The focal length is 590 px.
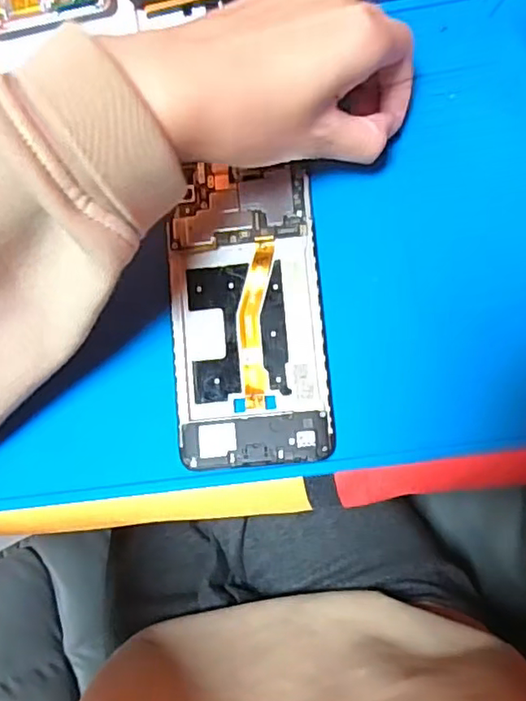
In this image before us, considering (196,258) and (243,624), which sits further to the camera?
(243,624)

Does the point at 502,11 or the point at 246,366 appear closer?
the point at 246,366

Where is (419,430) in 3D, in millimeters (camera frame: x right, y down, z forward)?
(71, 38, 267)

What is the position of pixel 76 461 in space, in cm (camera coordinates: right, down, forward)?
(-9.0, 5.5, 27.4)

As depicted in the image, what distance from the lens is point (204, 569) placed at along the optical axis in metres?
0.47

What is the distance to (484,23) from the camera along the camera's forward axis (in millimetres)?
311

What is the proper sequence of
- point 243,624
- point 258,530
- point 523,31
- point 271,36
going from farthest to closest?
point 258,530
point 243,624
point 523,31
point 271,36

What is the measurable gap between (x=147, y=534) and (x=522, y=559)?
345mm

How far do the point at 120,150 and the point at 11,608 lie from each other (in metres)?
0.47

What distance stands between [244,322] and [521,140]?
159 mm

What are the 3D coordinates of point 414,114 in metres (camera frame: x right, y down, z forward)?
(0.073, -0.112, 0.303)

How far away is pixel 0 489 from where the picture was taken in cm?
27.6

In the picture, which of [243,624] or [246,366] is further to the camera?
[243,624]

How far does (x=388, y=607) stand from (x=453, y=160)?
0.30 meters

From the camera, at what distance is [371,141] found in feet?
0.88

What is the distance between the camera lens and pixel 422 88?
30.6cm

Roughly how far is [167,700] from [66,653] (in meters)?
0.26

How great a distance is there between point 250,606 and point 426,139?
0.34m

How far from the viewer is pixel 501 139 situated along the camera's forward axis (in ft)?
0.97

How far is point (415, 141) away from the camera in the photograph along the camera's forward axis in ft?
0.98

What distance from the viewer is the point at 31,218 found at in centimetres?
20.5

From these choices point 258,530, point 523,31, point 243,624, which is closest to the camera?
point 523,31

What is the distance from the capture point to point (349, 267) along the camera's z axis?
28.5 centimetres
